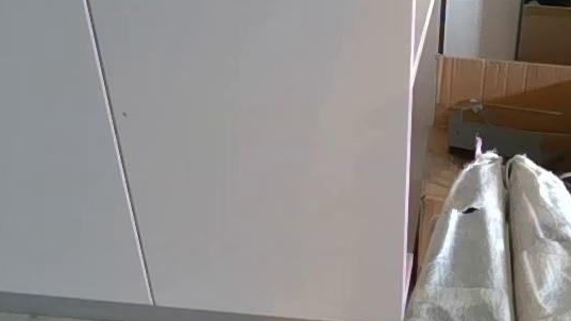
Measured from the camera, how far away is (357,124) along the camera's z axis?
0.801m

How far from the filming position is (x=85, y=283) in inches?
41.53

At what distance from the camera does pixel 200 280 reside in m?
0.992

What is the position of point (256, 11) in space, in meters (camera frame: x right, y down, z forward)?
(-0.024, -0.160, 0.772)

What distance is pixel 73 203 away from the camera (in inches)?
38.57

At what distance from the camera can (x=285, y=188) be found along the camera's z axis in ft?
2.868

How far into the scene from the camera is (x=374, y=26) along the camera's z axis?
0.738 m

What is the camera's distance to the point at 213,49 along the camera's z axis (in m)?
0.808

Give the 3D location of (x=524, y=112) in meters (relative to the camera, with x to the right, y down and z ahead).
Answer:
(0.423, -0.088, 1.153)

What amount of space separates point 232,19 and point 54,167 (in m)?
0.333

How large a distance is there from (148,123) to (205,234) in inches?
6.53

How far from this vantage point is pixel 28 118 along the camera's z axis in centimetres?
93.0

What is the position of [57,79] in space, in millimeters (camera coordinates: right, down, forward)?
(-256, -93, 889)

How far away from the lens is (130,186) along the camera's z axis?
940mm
